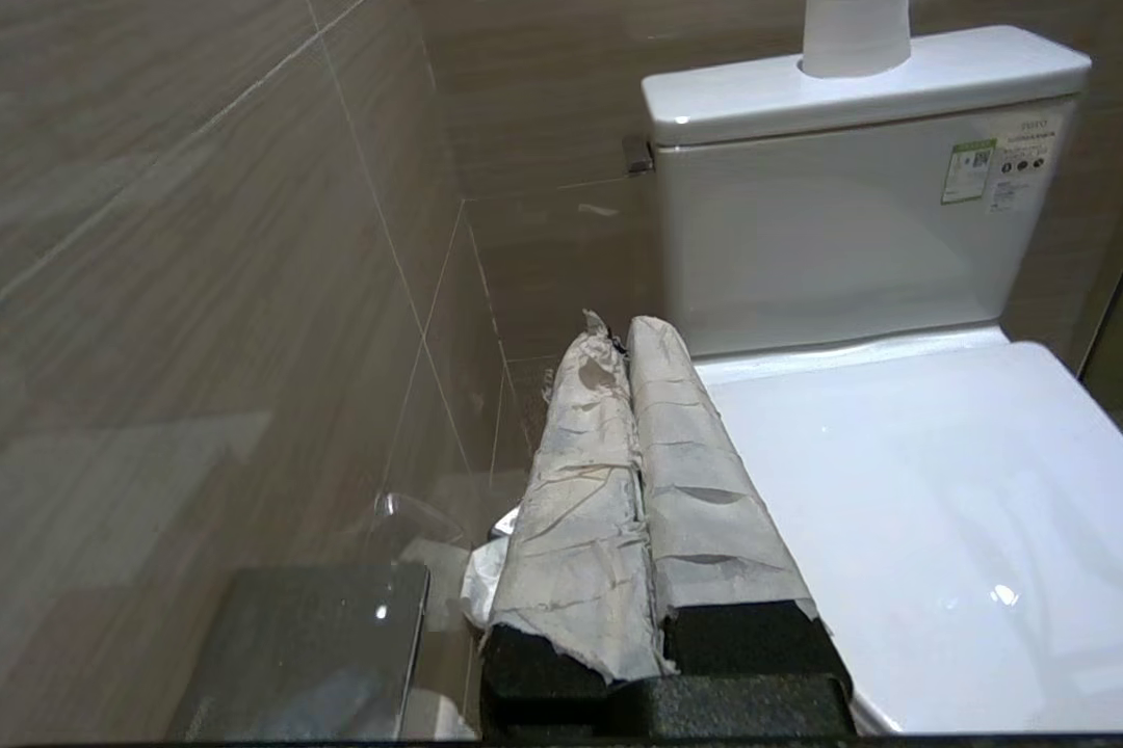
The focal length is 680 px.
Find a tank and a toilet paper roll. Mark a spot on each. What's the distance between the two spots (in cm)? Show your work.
Tank: pixel (855, 185), depth ≈ 70.3 cm
Toilet paper roll: pixel (855, 37), depth ≈ 67.2 cm
Offset in the image plane ≈ 14.1 cm
Depth offset = 70.3 − 67.2 = 3.1 cm
Distance = √(offset in the image plane² + depth offset²) = √(14.1² + 3.1²) = 14.4 cm
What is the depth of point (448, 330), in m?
0.84
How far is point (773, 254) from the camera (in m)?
0.76
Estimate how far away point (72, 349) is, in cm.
26.1
